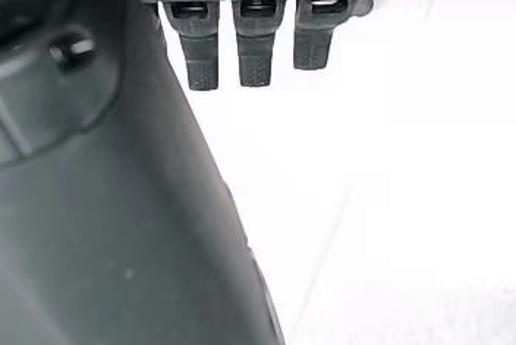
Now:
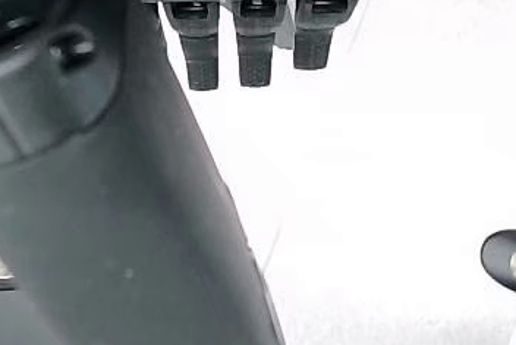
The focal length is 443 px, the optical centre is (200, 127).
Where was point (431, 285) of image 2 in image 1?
[508, 255]
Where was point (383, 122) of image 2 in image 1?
[461, 90]
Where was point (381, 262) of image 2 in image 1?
[455, 230]
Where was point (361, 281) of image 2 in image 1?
[432, 248]
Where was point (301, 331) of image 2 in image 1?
[369, 293]
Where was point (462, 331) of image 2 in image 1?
out of view
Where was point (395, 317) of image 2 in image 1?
[467, 285]
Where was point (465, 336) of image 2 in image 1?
out of view
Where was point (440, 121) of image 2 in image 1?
out of view
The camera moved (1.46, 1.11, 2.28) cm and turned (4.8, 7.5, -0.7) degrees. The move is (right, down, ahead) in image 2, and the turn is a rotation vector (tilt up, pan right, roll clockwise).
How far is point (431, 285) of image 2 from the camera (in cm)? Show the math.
In image 1: (508, 255)
Lens distortion: small
Without the rotation = (508, 255) rotated by (-4.8, -7.5, 0.7) degrees = (434, 288)
Shift in x = 434 - 431 = 3 px, too small to triangulate
Depth by eye ≈ 49.3 cm
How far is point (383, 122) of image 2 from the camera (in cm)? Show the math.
In image 1: (461, 90)
Lens distortion: small
Without the rotation = (461, 90) rotated by (-4.8, -7.5, 0.7) degrees = (388, 131)
Shift in y = 131 - 122 = 9 px, too small to triangulate
Depth by eye ≈ 54.2 cm
